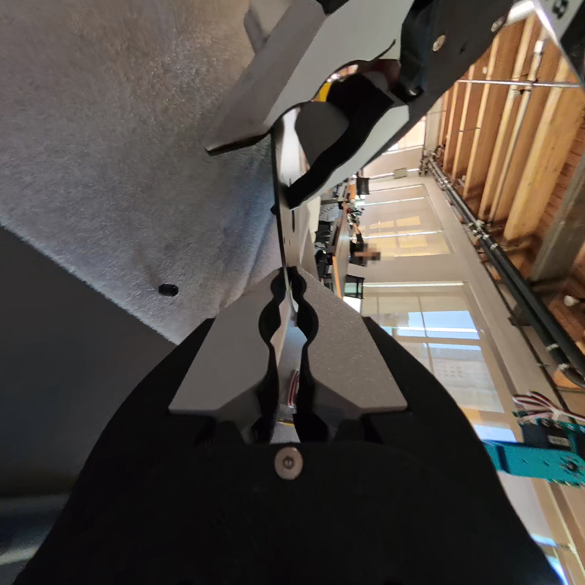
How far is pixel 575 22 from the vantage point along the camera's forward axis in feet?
0.325

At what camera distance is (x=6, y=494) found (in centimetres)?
7.8

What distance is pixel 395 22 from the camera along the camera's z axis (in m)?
0.099

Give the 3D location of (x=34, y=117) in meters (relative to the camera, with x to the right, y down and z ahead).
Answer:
(-0.089, -0.060, 0.085)

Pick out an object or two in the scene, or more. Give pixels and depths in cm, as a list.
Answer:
- foam sheet (110, 158): 10.9 cm
- teal board (538, 455): 23.9 cm
- small black screw (168, 289): 13.2 cm
- plate (282, 228): 14.1 cm

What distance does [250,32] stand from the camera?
108 millimetres

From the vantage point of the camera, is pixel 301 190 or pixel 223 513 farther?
pixel 301 190

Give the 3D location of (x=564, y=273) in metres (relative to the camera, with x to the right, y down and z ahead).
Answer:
(3.398, -0.242, 3.067)

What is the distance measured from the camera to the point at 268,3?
0.108 m

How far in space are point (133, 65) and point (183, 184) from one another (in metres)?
0.055

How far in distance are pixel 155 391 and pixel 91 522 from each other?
0.028 meters

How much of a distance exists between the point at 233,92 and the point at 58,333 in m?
0.116

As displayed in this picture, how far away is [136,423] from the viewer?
0.061 m

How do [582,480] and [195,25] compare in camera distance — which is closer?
[195,25]

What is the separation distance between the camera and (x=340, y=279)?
298.4 centimetres

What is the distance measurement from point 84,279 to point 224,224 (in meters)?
0.106

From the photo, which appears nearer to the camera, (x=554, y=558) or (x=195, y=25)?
(x=195, y=25)

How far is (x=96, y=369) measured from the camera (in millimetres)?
104
